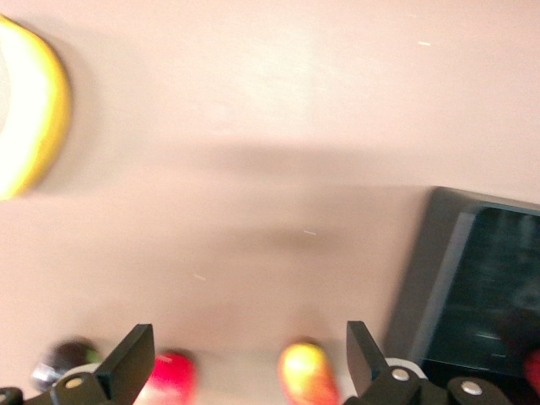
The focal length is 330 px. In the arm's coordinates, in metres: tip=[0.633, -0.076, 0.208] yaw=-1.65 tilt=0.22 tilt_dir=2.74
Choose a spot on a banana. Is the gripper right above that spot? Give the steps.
Banana: pixel (29, 110)
Spot straight below the gripper: (276, 204)
Gap right in the image ≈ -0.259 m
Gap up in the image ≈ 0.108 m
Image right, in the arm's axes = (cos(yaw), sin(yaw)) = (cos(-1.65), sin(-1.65)) = (-0.079, -0.997)
Image up, in the arm's axes = (-sin(yaw), cos(yaw)) = (0.997, -0.079)
Move = gap right × image right + gap up × image up = -0.259 × (-0.079, -0.997) + 0.108 × (0.997, -0.079) = (0.128, 0.250) m
New position = tip + move = (0.633, -0.076) + (0.128, 0.250) = (0.761, 0.174) m
Distance to move = √(0.128² + 0.250²) = 0.281 m
Lined up (within 0.02 m)? 0.281 ≥ 0.02, so no
